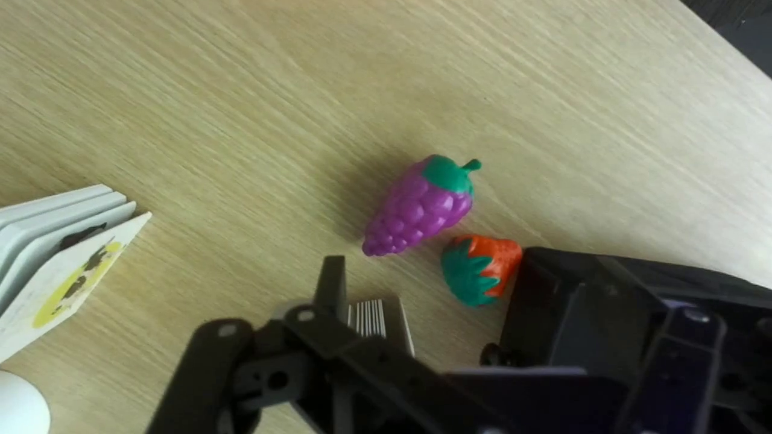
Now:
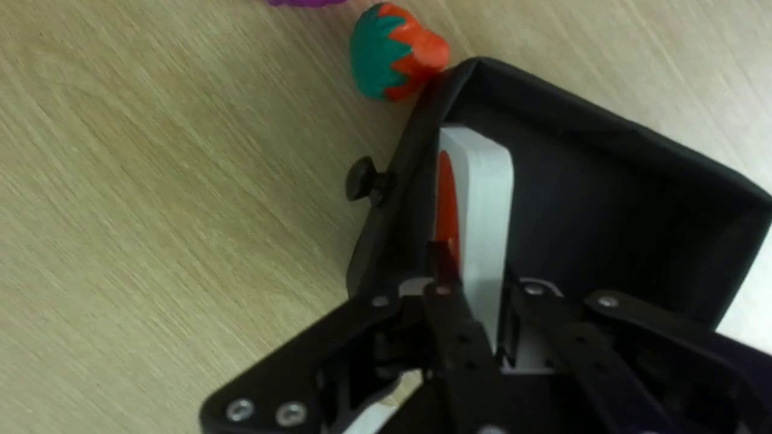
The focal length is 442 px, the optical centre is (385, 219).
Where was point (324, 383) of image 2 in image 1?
on the gripper
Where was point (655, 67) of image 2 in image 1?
[690, 192]
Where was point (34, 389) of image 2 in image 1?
out of view
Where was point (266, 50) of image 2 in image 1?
[370, 277]
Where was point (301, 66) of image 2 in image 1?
[399, 280]
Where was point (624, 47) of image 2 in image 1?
[658, 185]
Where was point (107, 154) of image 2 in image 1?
hidden
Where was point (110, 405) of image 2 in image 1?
out of view
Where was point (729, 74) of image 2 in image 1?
[758, 176]
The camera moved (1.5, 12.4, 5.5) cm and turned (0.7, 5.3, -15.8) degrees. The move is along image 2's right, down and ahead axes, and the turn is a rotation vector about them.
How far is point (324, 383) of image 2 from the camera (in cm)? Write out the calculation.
Same point in image 1: it moves with the camera, so can't triangulate
Depth by eye ≈ 9.5 cm
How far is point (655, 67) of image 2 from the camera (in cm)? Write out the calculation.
Same point in image 1: (690, 192)
Lens distortion: small
Without the rotation = (690, 192) rotated by (-0.7, -5.3, 15.8) degrees = (629, 273)
Disparity in y = 273 - 67 = 206 px
Pixels from centre = 273 - 219 = 54 px
Depth = (focal length × move down - pixels from centre × move ahead) / disparity = (442 × 12.4 - 54 × 5.5) / 206 = (5480.8 - 297) / 206 = 5183.8 / 206 = 25.2 cm
